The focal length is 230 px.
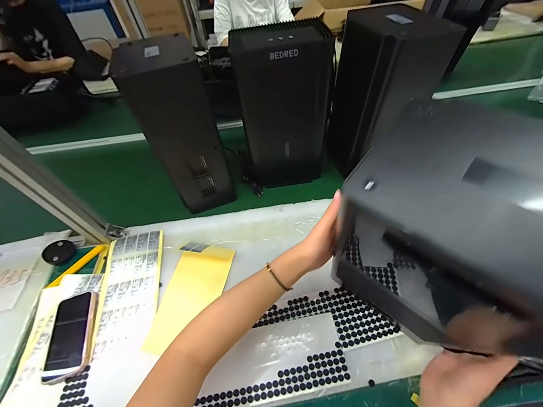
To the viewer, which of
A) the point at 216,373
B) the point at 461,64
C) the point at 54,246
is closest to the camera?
the point at 216,373

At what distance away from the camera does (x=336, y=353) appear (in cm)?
40.7

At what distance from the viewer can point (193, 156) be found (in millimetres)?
487

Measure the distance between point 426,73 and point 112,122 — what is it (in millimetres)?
1416

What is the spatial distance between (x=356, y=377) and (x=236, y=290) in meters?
0.256

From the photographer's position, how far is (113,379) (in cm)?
40.3

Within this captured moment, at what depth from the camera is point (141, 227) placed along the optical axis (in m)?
0.585

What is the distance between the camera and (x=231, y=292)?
1.123 feet

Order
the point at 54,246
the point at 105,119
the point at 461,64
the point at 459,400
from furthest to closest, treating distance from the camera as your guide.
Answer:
the point at 461,64
the point at 105,119
the point at 54,246
the point at 459,400

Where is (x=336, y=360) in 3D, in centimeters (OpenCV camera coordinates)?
(11.3, 27.2, 40.2)

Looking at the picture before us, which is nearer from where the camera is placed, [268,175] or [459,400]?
[459,400]

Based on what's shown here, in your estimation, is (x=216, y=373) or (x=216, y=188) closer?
(x=216, y=373)

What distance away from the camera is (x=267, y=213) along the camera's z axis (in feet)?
1.946

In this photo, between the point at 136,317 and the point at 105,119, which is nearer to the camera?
the point at 136,317

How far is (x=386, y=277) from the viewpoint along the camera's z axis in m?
0.454

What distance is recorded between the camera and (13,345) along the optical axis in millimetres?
447

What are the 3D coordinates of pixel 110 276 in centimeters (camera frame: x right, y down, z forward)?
(-36.3, 16.5, 52.2)

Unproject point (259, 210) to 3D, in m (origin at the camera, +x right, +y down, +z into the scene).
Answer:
(-0.030, 0.018, 0.600)

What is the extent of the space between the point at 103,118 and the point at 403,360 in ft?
4.990

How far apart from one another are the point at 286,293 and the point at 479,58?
88.26 inches

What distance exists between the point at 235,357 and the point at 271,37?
0.577 meters

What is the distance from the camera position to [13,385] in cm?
40.9

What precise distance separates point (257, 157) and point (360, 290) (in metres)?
0.381
